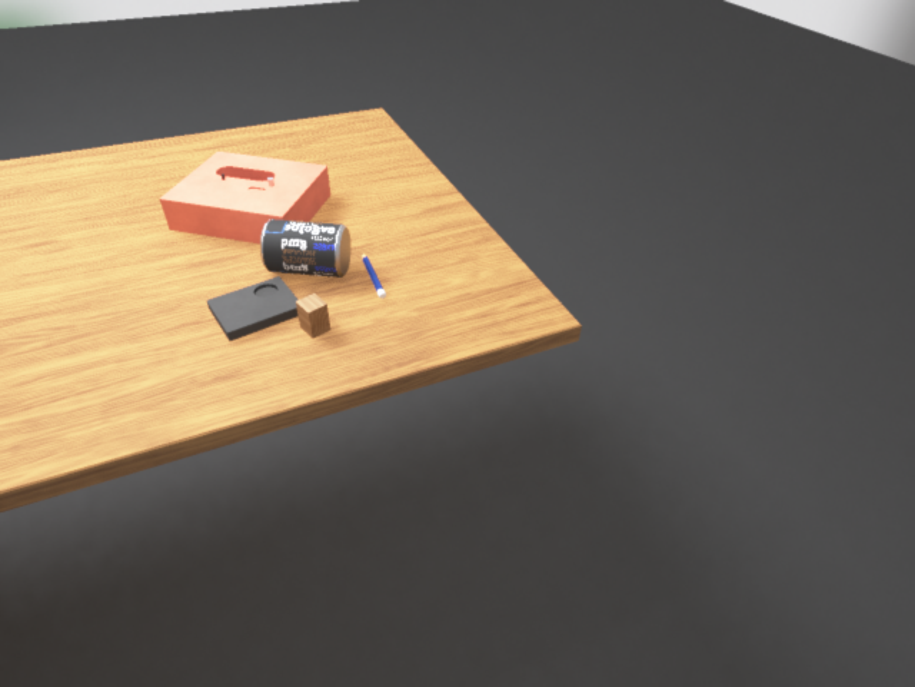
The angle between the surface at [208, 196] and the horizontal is 0°.
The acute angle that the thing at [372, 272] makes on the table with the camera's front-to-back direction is 22°.
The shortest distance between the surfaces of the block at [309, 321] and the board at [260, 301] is 20 mm.
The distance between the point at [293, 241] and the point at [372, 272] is 116 mm.
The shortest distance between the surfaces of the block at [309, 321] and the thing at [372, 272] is 86 mm.
